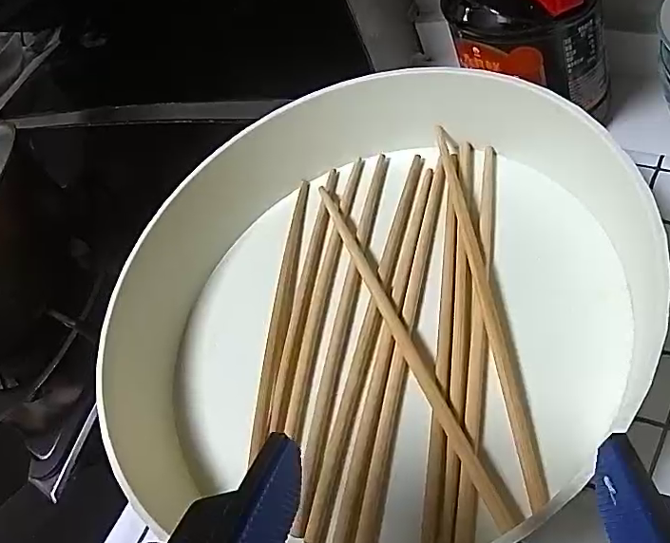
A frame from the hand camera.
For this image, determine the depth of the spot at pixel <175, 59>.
That's 520 millimeters.
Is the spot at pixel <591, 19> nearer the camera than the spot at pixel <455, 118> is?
yes
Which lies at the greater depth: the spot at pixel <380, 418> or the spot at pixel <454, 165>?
The spot at pixel <454, 165> is deeper.
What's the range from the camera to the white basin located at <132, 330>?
About 326 millimeters.
